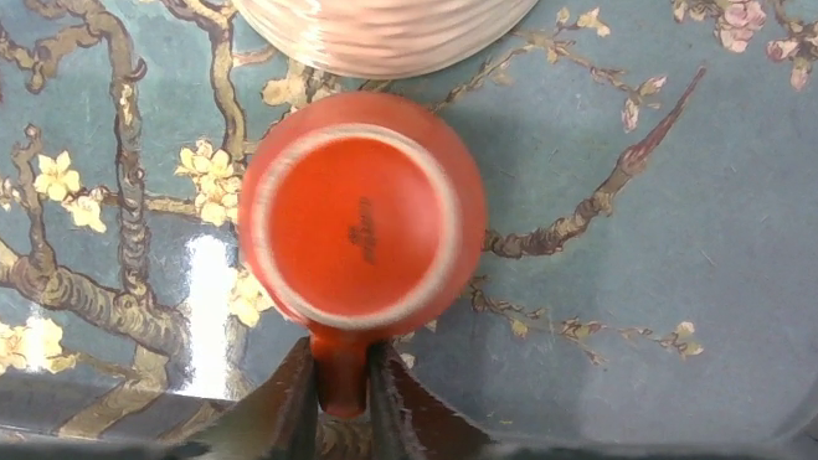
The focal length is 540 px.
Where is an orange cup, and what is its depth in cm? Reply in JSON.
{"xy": [364, 201], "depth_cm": 11.1}
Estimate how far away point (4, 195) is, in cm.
16.7
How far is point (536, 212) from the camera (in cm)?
15.0
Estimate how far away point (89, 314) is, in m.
0.169
